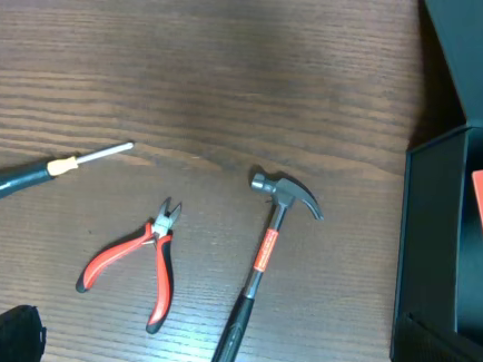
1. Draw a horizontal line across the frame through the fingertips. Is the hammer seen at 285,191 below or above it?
above
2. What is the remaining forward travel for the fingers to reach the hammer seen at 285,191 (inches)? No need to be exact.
8
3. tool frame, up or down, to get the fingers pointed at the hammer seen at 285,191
down
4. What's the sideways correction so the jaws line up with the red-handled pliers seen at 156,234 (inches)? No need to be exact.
left by 2
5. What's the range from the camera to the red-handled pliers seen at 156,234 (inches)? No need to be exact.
12
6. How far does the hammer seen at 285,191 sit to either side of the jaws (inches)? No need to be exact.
right by 2
